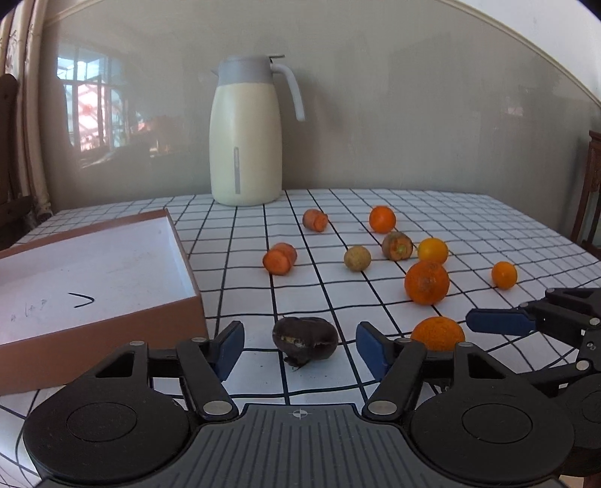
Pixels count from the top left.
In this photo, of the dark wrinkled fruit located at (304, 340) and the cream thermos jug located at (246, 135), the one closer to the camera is the dark wrinkled fruit.
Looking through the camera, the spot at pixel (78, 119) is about 455 mm away.
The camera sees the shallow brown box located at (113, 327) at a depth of 144 mm.
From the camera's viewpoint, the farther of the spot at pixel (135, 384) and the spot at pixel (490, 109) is the spot at pixel (490, 109).
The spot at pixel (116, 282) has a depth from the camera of 255 mm.
